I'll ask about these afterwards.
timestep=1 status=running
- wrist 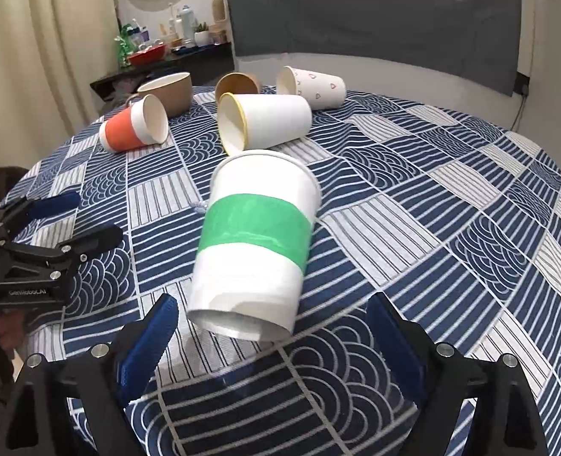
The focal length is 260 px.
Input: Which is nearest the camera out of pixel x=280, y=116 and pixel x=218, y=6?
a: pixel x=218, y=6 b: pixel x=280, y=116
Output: b
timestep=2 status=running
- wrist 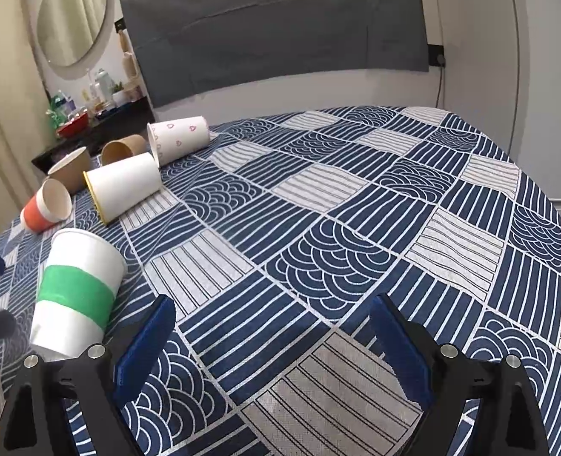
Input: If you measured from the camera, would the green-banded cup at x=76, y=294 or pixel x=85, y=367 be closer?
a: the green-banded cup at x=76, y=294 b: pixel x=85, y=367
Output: b
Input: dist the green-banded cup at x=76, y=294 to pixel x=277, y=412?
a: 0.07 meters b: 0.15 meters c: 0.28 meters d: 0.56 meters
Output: b
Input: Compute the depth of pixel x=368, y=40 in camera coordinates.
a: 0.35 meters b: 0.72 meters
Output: b
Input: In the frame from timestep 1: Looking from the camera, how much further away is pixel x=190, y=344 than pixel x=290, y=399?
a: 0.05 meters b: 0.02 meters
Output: b
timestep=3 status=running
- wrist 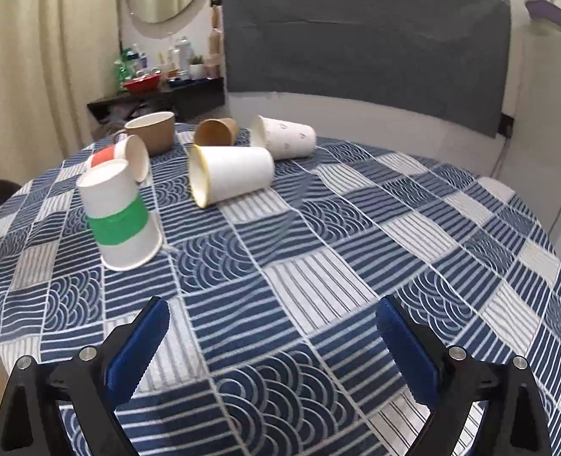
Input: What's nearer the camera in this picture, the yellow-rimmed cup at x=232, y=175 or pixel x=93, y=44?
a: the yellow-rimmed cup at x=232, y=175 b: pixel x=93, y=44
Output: a
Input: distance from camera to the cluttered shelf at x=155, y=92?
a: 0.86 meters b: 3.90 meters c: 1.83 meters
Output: a
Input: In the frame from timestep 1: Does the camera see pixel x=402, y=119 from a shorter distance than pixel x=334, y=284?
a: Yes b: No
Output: b
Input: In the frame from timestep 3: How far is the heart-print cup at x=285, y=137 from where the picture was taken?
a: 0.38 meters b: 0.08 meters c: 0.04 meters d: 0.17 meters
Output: a
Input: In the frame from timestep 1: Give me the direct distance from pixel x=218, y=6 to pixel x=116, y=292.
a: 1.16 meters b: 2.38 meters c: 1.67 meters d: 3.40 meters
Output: a
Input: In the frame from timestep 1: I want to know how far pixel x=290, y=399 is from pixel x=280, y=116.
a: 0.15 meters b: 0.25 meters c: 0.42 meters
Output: b
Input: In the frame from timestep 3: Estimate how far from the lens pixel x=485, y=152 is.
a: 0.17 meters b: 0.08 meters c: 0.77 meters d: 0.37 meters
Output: c
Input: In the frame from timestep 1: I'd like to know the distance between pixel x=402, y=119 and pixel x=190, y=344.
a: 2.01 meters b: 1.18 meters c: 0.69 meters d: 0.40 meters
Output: d
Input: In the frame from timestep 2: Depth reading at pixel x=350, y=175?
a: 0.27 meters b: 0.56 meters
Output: a
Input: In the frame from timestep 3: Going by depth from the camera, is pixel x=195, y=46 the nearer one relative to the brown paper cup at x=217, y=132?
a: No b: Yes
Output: a
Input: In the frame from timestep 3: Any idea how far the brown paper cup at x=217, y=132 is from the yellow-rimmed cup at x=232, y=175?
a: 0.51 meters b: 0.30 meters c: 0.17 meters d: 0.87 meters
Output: c
